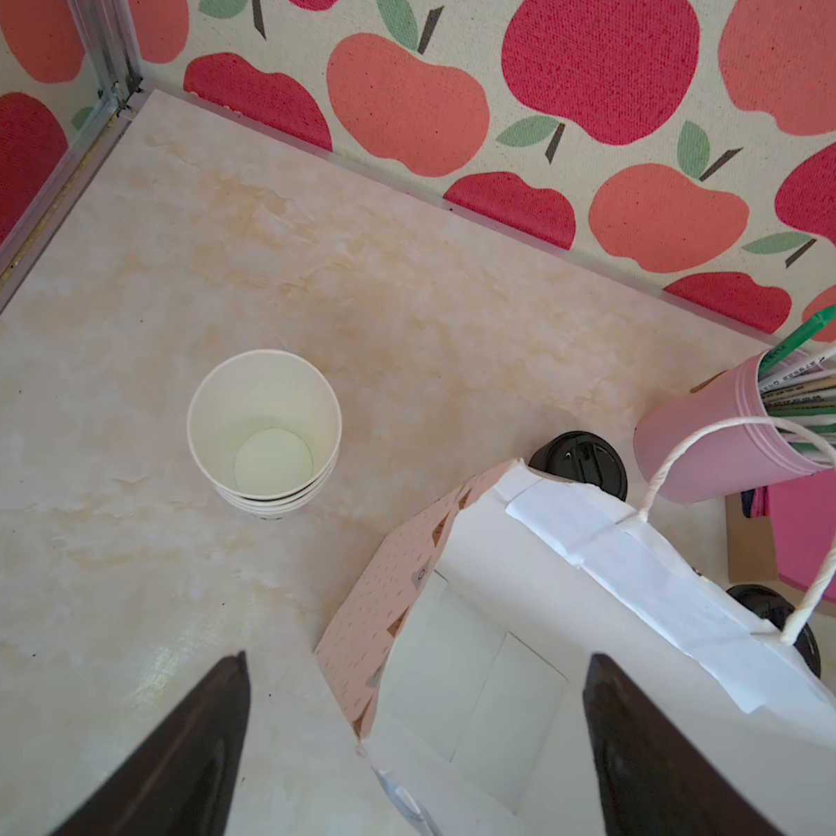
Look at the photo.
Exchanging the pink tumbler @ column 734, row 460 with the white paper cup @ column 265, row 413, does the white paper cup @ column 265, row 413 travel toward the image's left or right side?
right
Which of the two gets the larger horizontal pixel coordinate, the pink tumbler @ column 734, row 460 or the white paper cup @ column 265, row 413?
the pink tumbler
